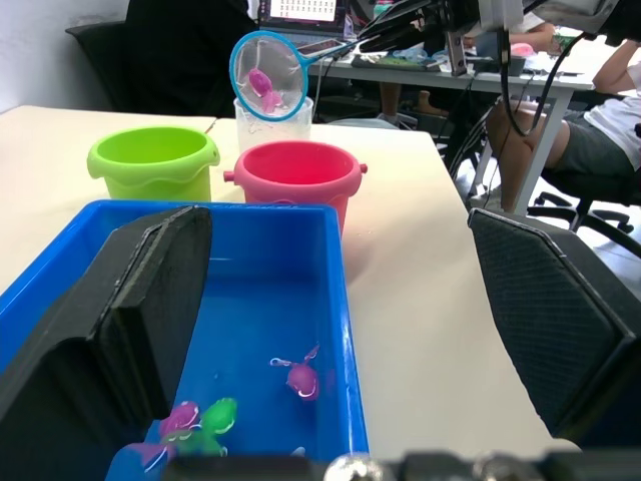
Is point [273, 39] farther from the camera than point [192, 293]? yes
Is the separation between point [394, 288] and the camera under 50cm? yes
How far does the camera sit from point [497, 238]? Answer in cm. 8.5cm
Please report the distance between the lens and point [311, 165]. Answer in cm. 36.5cm
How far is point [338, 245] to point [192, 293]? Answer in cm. 18.0cm
